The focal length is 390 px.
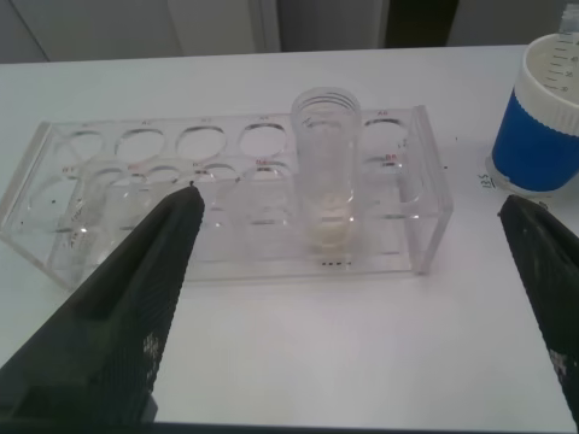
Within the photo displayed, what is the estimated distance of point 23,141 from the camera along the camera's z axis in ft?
1.103

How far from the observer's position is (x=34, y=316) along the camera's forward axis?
252 millimetres

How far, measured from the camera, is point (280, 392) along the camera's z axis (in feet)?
0.713

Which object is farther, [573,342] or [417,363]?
[417,363]

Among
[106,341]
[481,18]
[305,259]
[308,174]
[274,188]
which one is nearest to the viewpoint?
[106,341]

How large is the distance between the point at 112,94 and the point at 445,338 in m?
0.339

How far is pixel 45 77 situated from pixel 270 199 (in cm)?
28.7

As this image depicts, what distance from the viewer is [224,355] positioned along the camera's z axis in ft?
0.757

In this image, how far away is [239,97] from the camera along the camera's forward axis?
353mm

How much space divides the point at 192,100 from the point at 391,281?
23.4 centimetres

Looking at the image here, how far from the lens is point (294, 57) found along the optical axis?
0.380m

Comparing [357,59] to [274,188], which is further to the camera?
[357,59]

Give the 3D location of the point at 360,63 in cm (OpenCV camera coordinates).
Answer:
(6.8, -14.7, 37.1)

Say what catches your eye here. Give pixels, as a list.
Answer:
- see-through plastic rack [226, 198]

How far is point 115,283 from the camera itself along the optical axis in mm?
86

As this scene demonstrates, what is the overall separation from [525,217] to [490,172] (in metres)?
0.211

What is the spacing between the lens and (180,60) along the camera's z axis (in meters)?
0.386

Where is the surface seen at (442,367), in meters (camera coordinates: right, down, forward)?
(0.088, 0.087, 0.218)
